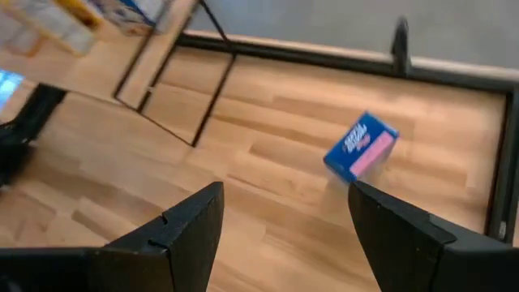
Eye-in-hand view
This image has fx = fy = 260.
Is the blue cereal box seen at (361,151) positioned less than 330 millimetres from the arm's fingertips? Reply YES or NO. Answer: YES
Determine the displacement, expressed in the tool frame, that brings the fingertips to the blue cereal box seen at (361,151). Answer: right 87 millimetres / down 43 millimetres / forward 153 millimetres
